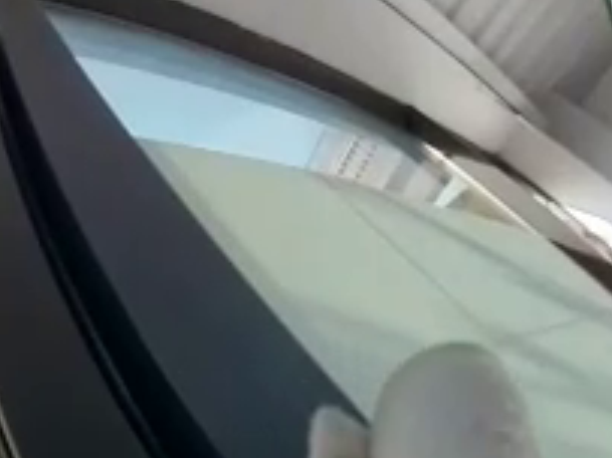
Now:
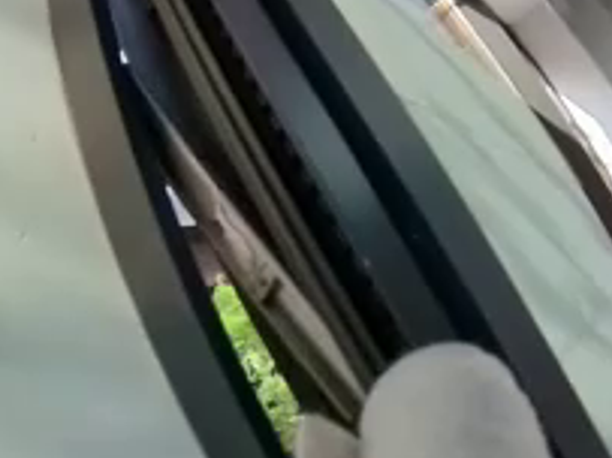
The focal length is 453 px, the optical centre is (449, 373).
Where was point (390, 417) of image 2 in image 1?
moved
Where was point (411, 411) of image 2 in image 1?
moved
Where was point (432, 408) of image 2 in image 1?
moved
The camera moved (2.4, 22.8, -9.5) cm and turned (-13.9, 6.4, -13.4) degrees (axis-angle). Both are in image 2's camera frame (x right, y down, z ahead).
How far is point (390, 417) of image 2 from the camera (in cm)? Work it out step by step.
Same point in image 1: it moved, so can't triangulate
Estimated depth ≈ 9.3 cm
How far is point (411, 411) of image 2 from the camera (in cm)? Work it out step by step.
Same point in image 1: it moved, so can't triangulate
Estimated depth ≈ 9.1 cm
